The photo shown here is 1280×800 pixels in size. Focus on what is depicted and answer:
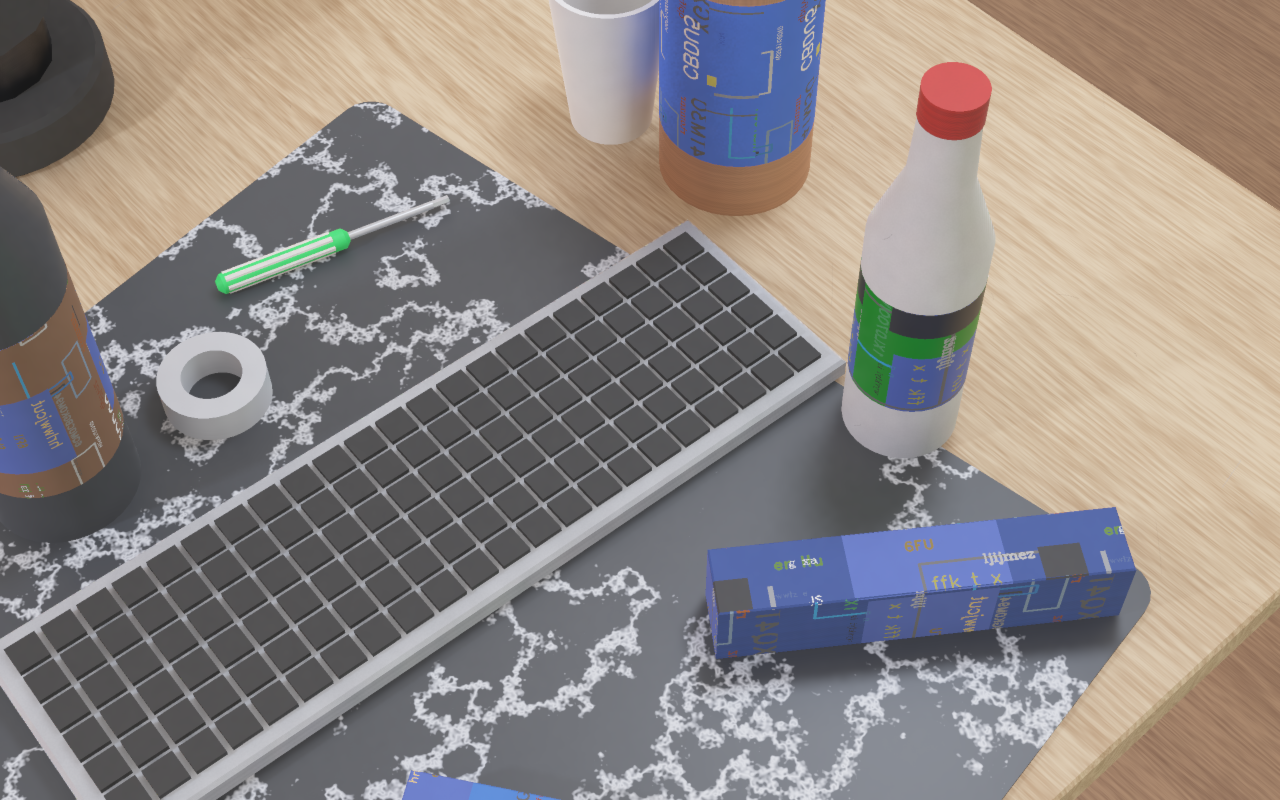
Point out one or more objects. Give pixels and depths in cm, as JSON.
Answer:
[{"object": "keyboard", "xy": [407, 527], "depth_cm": 91.3}, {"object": "bottle", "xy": [923, 276], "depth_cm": 84.5}]

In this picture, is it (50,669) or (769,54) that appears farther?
(769,54)

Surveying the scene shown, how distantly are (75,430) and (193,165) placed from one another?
261 mm

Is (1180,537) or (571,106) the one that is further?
(571,106)

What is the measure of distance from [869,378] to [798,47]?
0.18 m

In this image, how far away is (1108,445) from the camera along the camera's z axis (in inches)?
37.94

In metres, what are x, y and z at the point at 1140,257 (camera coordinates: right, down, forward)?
(0.279, -0.079, 1.040)

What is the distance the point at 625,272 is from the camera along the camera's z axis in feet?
3.32

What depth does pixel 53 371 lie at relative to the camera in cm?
84.1

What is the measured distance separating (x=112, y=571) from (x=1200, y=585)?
52.9 cm

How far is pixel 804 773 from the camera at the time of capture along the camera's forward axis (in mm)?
852

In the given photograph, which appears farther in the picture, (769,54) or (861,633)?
(769,54)

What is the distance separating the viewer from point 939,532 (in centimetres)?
87.9

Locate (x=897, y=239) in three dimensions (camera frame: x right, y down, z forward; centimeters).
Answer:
(11.6, -7.2, 84.3)

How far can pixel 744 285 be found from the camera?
100.5 centimetres

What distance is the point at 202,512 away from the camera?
37.00 inches

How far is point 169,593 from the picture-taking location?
0.89m

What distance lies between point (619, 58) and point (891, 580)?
345mm
